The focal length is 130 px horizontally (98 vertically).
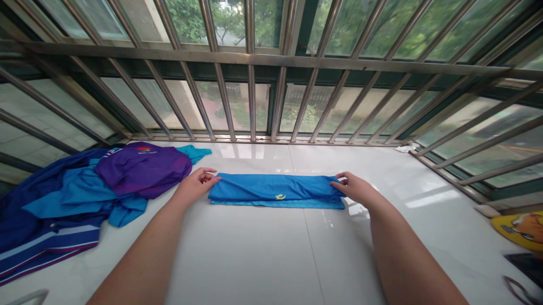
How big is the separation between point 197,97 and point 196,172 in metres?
0.353

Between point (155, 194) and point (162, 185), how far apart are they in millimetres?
35

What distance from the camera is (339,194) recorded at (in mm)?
413

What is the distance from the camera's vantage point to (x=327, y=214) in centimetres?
39.7

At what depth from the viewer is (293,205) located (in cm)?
41.7

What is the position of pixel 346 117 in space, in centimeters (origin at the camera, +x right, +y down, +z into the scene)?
(33.2, -17.2, 55.4)

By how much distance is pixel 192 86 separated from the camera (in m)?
0.440

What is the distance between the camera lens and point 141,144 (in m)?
0.498

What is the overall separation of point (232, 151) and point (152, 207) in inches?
17.74

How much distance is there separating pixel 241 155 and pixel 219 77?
52.7 cm

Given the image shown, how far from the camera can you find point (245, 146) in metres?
0.732

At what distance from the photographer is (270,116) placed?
64.6cm

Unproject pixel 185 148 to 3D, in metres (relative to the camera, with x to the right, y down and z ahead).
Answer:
(-0.364, 0.000, 0.584)

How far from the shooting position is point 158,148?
0.510 m

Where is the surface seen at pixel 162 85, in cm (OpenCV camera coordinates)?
(-34.7, -27.7, 43.4)

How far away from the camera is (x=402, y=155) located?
673 millimetres
